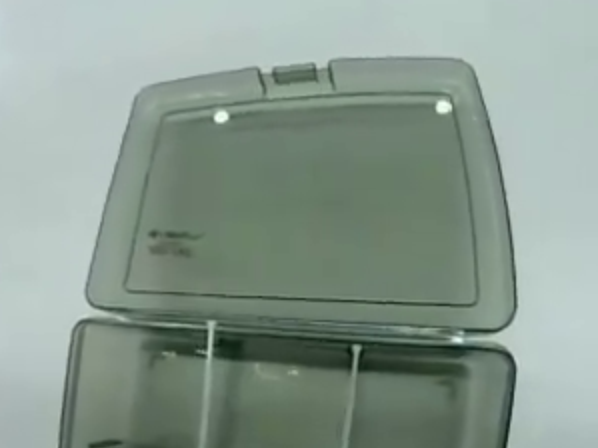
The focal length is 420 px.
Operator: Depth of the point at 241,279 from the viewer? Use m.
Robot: ~0.161 m
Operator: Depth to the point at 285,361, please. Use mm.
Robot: ~171 mm
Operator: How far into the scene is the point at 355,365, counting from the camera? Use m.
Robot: ~0.164 m
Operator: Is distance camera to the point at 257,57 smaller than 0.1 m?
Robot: no
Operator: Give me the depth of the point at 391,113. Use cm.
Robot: ~18.1 cm
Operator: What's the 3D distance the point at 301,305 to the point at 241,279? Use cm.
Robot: ~2.6 cm
